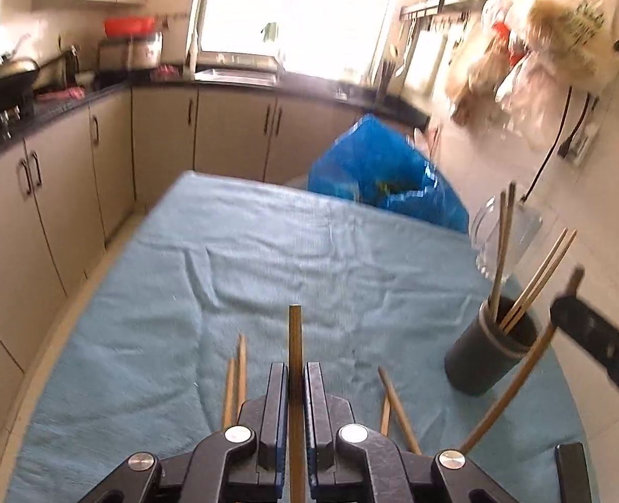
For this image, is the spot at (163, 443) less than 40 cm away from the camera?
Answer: yes
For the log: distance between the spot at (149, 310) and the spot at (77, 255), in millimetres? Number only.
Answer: 1122
